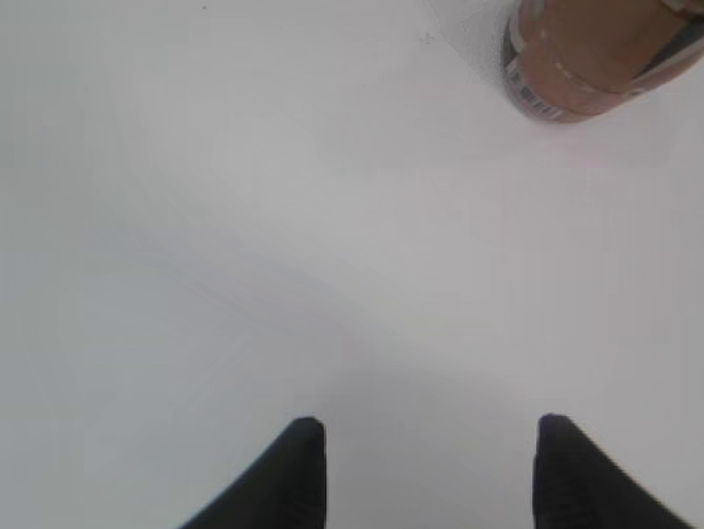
1. left/right distance from the fingertips to the bottle at pixel (581,58)
Roughly is fine.
Best guess: 5 cm to the right.
2. What's the remaining forward stroke to the bottle at pixel (581,58)? Roughly is fine.
About 12 cm along the axis.
3. Quick one: in the hand's frame, is the bottle at pixel (581,58) up or down from the tool line, and how far? Roughly is fine.
About 7 cm up.
